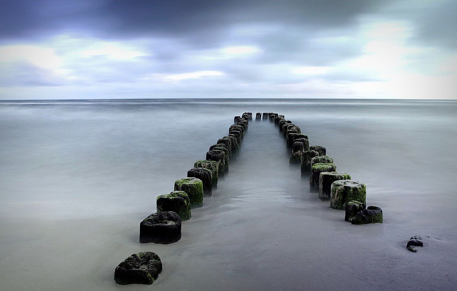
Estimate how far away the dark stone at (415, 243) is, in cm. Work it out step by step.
Opposite edges: (406, 245), (423, 245)
True size: about 13.4 cm
Size in pixels = 423 - 406 = 17 px
Focal length: about 360 px
Distance = focal length * true size / size in pixels = 360 * 13.4 / 17 = 283.8 cm
